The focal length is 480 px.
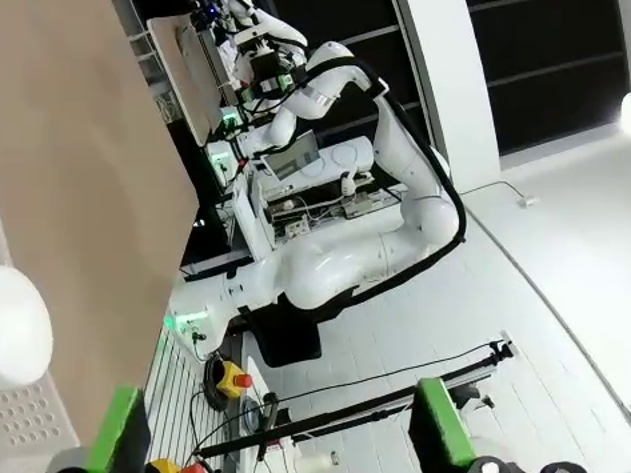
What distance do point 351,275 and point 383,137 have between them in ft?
1.04

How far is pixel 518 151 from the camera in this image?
17.432ft

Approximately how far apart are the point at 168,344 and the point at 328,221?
452.3cm

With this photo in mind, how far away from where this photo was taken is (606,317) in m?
3.13

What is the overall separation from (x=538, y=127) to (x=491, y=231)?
5.538ft

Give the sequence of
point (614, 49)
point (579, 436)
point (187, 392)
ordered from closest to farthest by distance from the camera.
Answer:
1. point (187, 392)
2. point (579, 436)
3. point (614, 49)

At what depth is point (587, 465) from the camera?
2279 mm

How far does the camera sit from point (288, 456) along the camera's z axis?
1.53 m

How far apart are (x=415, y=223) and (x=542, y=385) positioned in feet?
8.06

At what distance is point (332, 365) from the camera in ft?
12.17

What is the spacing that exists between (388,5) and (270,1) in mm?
1200

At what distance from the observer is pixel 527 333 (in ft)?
10.90

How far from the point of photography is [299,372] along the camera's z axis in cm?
378.5

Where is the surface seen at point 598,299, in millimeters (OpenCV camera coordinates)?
(2213, 457, 3303)

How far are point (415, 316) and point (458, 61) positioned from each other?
261.1 centimetres

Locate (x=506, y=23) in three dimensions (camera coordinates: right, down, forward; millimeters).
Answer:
(2044, -2263, 4519)

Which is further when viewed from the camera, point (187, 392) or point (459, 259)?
point (459, 259)

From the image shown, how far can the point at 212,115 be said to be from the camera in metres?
2.45

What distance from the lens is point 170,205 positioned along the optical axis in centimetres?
97.3

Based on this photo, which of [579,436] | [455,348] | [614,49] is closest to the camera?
[579,436]

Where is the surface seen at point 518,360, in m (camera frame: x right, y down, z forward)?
(1.455, 0.861, 3.159)

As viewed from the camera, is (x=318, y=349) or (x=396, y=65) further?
(x=396, y=65)

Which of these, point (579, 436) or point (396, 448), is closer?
point (579, 436)
